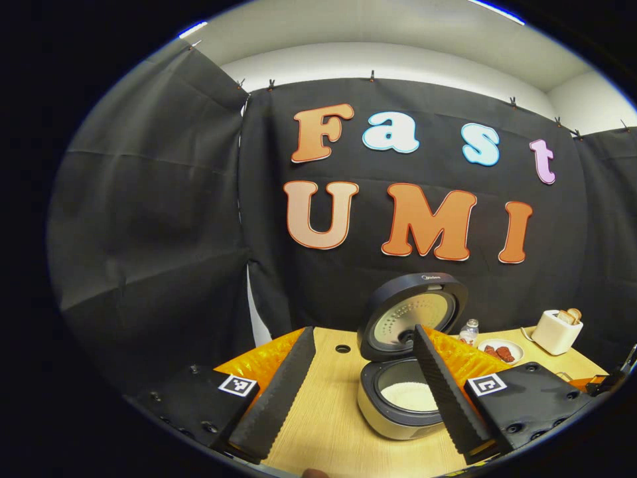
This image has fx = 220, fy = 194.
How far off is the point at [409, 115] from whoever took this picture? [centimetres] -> 68.7 centimetres
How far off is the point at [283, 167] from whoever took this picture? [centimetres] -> 87.8 centimetres
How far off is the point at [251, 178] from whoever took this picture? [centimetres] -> 92.9 centimetres
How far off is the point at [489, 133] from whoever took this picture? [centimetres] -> 58.9 centimetres
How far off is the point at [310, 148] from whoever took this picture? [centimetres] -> 82.4 centimetres
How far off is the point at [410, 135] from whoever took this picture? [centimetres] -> 70.3 centimetres
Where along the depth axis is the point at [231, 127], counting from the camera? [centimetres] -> 83.6 centimetres
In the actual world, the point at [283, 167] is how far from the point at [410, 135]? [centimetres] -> 55.9 centimetres
